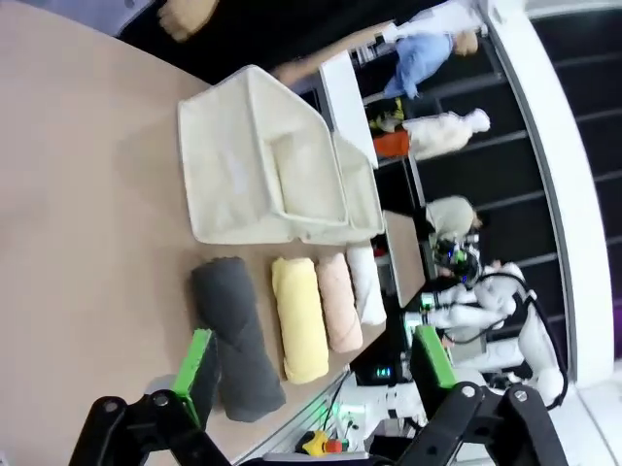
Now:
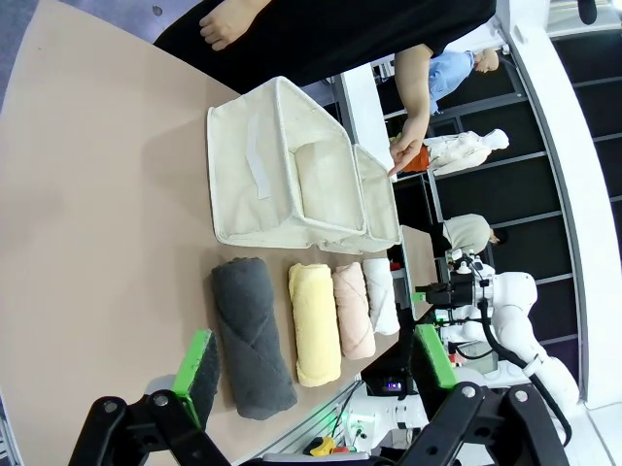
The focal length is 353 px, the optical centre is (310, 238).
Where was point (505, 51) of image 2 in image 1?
[484, 33]
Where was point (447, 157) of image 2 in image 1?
[428, 140]
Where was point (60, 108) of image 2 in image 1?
[26, 113]
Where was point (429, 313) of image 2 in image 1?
[415, 298]
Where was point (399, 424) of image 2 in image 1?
[390, 412]
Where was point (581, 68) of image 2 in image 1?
[561, 48]
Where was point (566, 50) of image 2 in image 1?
[545, 31]
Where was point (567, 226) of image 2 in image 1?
[550, 207]
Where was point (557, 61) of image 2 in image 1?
[537, 42]
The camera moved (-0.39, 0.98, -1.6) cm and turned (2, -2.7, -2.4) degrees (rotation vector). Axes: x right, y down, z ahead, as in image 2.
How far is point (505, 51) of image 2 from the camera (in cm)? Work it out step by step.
Same point in image 1: (484, 33)
Lens distortion: too large to triangulate
Depth ≈ 395.3 cm
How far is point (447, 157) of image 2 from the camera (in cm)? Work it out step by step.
Same point in image 1: (428, 140)
Lens distortion: too large to triangulate
Depth ≈ 335.1 cm
